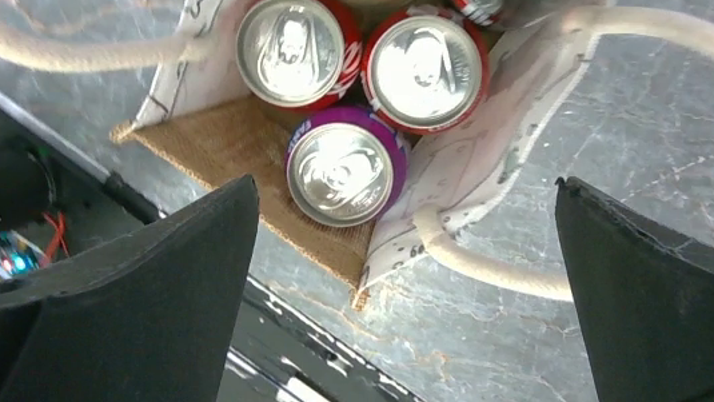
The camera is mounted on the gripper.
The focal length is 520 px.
**Question:** The purple can at (346,158): how wide? No need to be exact.
**Answer:** Approx. 61 millimetres

**Question:** Checking: how far is the canvas bag from my camera right now? No need to be exact.
**Answer:** Approx. 268 millimetres

**Question:** How far does the red beverage can at (298,35) lie from the point of view of this shot? No need to be exact.
**Answer:** Approx. 252 millimetres

**Question:** what depth is the purple can at (346,158) at
No need to be exact.
**Answer:** Approx. 260 millimetres

